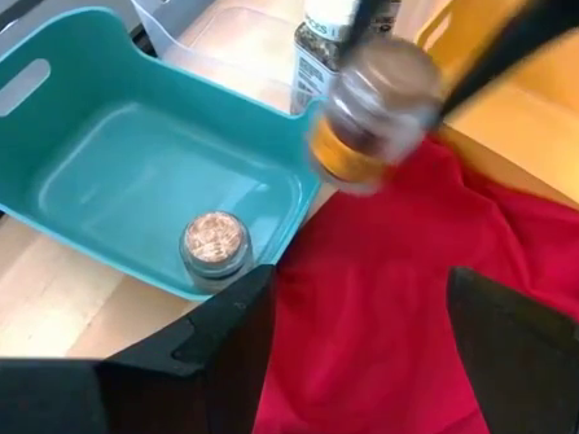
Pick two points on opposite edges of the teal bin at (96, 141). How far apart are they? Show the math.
Physical size ≈ 14.2 cm
Edges: (81, 250), (167, 64)
Size in pixels = √((167 - 81)² + (250 - 64)²) = 205 px
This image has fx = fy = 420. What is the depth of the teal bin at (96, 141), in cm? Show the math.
Distance = focal length · physical size / size in pixels = 420 · 14.2 / 205 = 29.1 cm
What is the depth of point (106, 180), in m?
0.307
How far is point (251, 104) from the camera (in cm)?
28.9
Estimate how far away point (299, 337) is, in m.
0.251
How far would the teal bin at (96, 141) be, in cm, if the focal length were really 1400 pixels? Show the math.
Distance = focal length · physical size / size in pixels = 1400 · 14.2 / 205 = 97.0 cm
